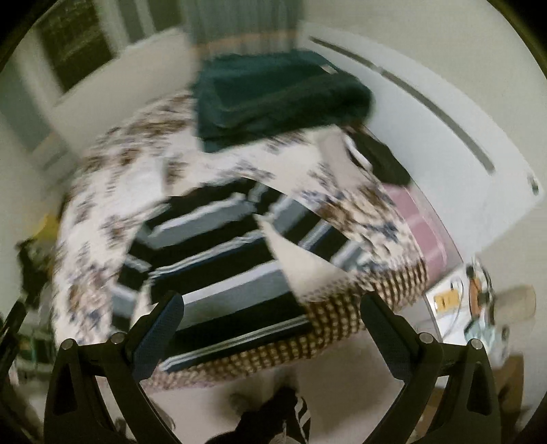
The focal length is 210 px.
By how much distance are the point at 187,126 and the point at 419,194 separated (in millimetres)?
1186

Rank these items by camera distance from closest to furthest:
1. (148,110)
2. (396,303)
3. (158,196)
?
(396,303), (158,196), (148,110)

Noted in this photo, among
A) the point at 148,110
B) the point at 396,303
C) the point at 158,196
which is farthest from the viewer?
the point at 148,110

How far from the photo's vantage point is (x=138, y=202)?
73.2 cm

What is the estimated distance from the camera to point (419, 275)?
0.57 m

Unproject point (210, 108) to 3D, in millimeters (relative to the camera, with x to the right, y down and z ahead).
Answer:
(-251, -470, 686)

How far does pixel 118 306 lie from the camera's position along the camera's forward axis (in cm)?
54.0

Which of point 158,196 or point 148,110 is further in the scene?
point 148,110

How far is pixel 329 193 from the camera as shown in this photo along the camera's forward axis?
729 millimetres

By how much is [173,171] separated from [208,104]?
1.064 feet

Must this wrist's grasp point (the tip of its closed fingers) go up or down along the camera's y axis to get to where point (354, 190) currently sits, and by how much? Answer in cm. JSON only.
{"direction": "up", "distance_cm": 18.3}

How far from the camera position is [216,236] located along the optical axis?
654 millimetres

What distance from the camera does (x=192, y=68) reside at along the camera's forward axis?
3.953 ft

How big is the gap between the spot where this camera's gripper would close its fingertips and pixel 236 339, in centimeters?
46.3

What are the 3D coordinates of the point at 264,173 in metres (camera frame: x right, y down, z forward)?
(-0.042, -0.219, 0.787)

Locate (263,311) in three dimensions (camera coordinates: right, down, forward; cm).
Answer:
(-3.1, 22.0, 53.8)

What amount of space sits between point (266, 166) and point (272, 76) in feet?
1.33

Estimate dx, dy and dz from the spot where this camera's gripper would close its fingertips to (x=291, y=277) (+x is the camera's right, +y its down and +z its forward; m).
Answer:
(0.046, 0.099, 0.460)

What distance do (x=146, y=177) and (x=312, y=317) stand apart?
85.6 centimetres

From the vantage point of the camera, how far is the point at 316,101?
0.75 m

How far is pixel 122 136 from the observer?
39.44 inches

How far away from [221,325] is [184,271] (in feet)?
0.68

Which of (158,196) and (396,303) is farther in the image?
(158,196)

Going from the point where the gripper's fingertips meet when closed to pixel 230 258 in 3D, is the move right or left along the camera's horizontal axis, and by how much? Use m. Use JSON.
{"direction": "left", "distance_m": 0.134}

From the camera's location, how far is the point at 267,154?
0.84m

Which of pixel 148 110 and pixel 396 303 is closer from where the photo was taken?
pixel 396 303

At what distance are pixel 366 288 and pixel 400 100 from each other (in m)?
0.84
